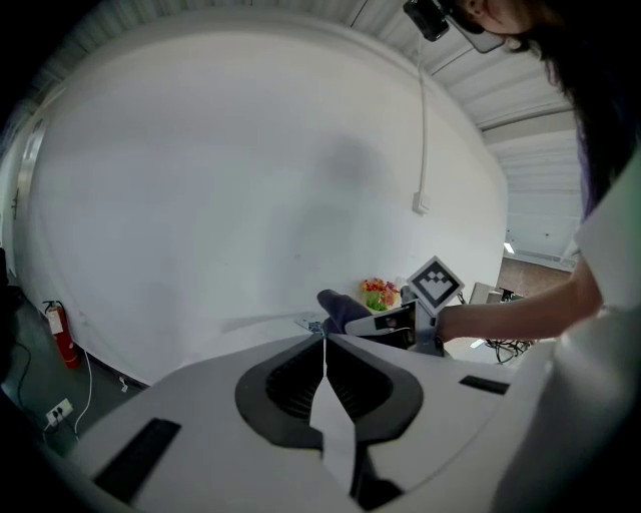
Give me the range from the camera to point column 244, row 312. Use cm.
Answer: 50
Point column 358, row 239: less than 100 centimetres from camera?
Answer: yep
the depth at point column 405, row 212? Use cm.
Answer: 63
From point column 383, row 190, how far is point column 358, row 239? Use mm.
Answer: 241
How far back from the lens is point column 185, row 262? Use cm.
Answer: 42
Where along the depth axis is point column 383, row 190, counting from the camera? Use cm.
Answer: 58
